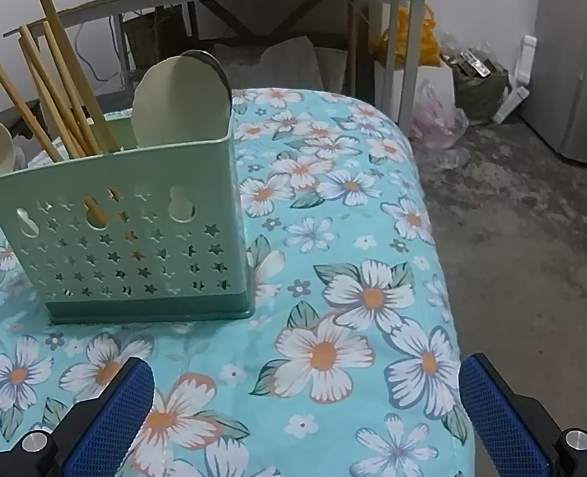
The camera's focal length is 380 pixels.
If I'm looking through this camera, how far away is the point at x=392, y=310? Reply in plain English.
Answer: 26.6 centimeters.
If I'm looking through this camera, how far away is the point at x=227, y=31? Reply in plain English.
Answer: 173.5 centimeters.
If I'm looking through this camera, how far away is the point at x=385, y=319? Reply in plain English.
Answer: 26.0 centimeters.
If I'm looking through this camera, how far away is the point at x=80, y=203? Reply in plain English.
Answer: 21.2 centimeters.
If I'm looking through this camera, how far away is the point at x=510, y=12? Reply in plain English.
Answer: 159.3 centimeters.
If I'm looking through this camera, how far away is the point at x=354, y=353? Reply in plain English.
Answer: 24.5 centimeters.
